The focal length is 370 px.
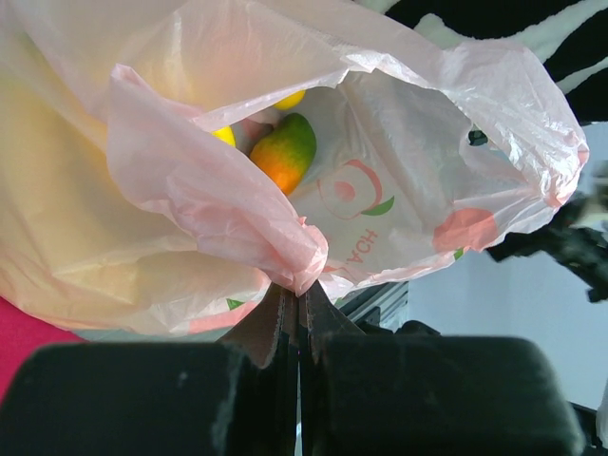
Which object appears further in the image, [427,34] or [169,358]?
[427,34]

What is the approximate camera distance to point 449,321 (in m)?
0.963

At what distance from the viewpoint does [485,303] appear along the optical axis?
0.899 metres

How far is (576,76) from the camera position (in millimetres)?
389

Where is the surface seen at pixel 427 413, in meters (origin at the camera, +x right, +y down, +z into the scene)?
(0.010, 0.015, 0.030)

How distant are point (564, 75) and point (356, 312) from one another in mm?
520

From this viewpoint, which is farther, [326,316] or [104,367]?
[326,316]

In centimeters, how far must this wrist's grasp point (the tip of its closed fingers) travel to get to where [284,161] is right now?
27.1

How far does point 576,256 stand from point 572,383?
20.68 inches

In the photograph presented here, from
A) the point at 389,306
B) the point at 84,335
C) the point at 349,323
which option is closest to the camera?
the point at 349,323

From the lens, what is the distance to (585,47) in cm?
36.8

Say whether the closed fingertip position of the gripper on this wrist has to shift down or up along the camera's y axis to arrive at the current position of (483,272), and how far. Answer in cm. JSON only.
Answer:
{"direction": "down", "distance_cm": 8.3}

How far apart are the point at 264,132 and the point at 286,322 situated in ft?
1.200

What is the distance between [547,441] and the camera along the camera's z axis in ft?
0.095

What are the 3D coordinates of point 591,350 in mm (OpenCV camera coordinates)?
(607, 254, 781)

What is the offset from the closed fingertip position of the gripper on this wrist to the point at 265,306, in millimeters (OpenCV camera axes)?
(-8, 3, -45)

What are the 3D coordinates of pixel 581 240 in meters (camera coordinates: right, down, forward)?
(0.344, 0.013, 0.458)

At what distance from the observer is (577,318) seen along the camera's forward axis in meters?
0.788

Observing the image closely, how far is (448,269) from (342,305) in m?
0.378

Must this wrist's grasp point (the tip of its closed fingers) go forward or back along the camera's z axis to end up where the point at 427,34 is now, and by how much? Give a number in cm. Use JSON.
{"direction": "forward", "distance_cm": 27.1}

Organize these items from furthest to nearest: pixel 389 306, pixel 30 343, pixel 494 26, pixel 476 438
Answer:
1. pixel 389 306
2. pixel 494 26
3. pixel 30 343
4. pixel 476 438

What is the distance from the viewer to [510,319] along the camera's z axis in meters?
0.871

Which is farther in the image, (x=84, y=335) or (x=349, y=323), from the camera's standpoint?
(x=84, y=335)

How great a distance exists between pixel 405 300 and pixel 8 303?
0.898 metres

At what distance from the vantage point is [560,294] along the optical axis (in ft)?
2.620

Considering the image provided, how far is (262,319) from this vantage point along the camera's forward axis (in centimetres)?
9.4
